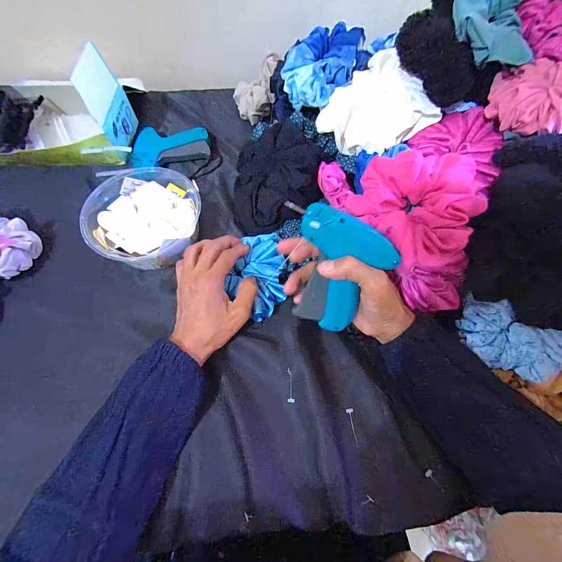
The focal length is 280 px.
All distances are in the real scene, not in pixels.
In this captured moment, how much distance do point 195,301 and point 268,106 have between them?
37.9cm

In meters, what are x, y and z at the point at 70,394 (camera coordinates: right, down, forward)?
(-0.284, 0.153, 0.372)

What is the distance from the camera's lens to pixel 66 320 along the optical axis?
39.2 centimetres

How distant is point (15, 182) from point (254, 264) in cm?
41.5

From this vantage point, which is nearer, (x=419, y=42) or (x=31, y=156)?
(x=419, y=42)

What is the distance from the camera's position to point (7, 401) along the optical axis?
334 mm

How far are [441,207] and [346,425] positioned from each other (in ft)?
0.789

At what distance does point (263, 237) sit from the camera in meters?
0.368

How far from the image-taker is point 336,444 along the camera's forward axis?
0.958 feet

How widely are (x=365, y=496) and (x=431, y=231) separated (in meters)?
0.265

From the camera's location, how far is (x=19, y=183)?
0.435 meters

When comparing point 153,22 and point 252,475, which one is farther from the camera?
point 153,22

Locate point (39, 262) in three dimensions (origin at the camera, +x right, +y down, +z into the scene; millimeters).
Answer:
(-334, -25, 382)

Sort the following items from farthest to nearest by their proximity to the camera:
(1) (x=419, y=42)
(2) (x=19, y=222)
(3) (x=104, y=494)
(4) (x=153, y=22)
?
(4) (x=153, y=22) > (2) (x=19, y=222) > (1) (x=419, y=42) > (3) (x=104, y=494)

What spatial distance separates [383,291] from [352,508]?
21.5 cm

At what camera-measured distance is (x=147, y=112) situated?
518mm

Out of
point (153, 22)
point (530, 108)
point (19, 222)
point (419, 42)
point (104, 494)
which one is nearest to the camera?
point (104, 494)

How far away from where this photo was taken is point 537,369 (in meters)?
0.252

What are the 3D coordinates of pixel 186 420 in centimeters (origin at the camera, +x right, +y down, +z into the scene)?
(-10.1, 15.0, 29.6)

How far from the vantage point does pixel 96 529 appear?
0.222m

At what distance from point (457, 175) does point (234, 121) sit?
1.321 feet

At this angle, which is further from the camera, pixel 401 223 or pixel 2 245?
pixel 2 245

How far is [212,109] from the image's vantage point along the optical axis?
51.8cm
